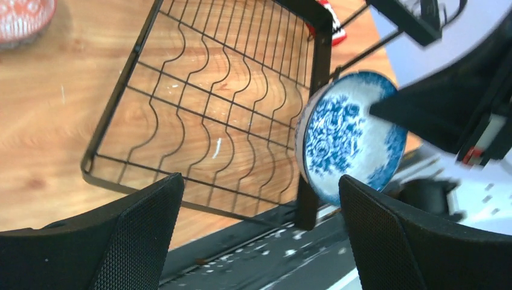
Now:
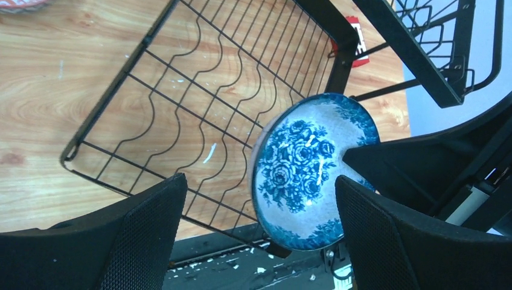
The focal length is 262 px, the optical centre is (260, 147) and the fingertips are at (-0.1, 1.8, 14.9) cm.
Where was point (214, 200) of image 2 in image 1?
[232, 191]
